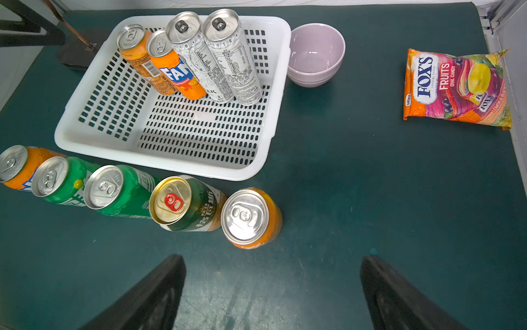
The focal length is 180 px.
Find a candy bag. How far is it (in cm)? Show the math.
Location: (454, 87)
Edges: (457, 120), (458, 56)
Span in the image = √((458 − 457)² + (120 − 56)²) = 64 px
Physical span ≈ 10.9 cm
Depth = focal length × physical span ÷ span in the image = 180 × 10.9 ÷ 64 = 30.7 cm
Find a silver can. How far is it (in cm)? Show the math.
Location: (222, 30)
Edges: (218, 64), (250, 51)
Span in the image = √((250 − 218)² + (64 − 51)²) = 35 px
Physical span ≈ 5.2 cm
Depth = focal length × physical span ÷ span in the image = 180 × 5.2 ÷ 35 = 26.7 cm
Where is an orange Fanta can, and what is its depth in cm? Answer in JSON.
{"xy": [167, 61], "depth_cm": 30.7}
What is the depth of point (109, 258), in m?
0.328
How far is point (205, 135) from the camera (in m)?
0.382
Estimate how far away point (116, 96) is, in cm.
36.3
